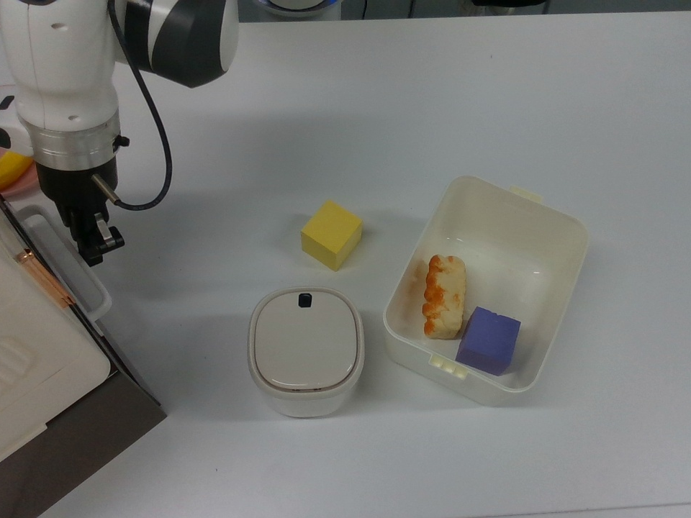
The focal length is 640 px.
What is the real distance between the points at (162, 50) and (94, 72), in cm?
7.0
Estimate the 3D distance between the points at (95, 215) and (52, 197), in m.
0.044
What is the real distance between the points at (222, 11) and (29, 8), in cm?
16.2
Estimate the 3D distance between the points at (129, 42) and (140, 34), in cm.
1.4
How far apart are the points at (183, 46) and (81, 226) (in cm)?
23.7
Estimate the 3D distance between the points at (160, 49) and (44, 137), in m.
0.127
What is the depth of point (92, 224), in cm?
65.6
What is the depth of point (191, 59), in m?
0.576
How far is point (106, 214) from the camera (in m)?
0.662
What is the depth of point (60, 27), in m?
0.488
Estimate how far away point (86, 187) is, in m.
0.623
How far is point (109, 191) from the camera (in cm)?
65.1
